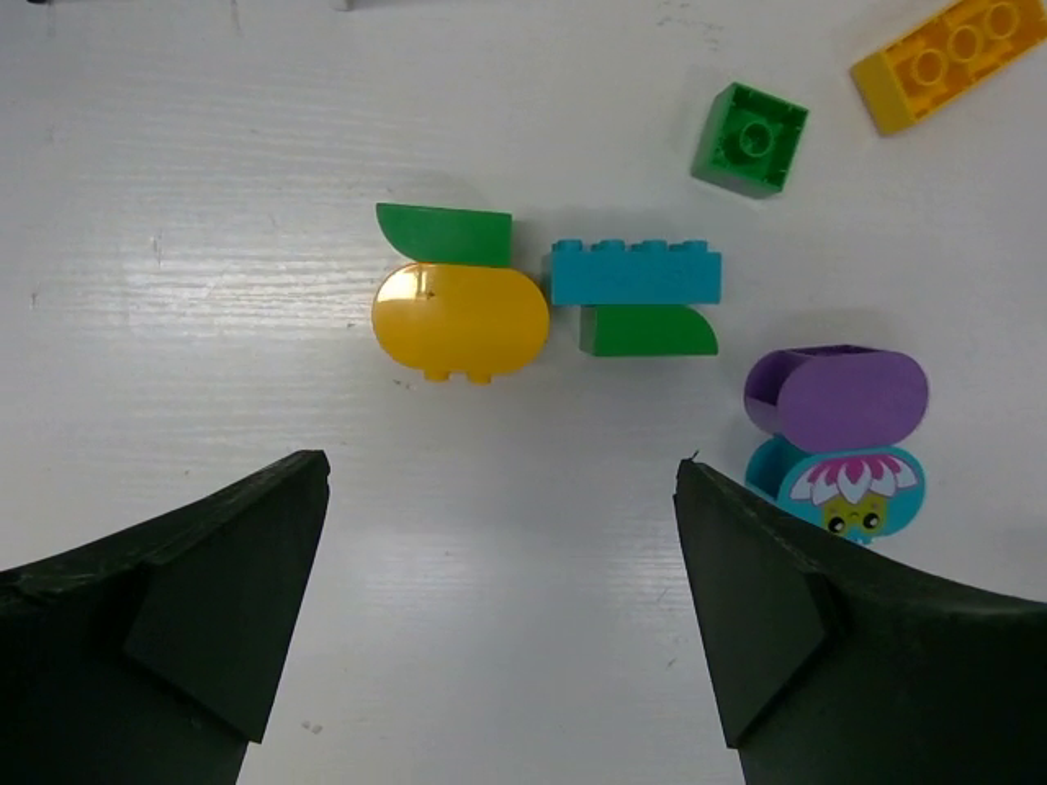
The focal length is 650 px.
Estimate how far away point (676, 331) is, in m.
0.239
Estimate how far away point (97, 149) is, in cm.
23.9
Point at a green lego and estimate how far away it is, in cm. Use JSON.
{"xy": [754, 130], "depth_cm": 24.3}
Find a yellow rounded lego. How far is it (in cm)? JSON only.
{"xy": [445, 319], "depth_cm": 23.0}
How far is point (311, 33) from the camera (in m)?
0.239
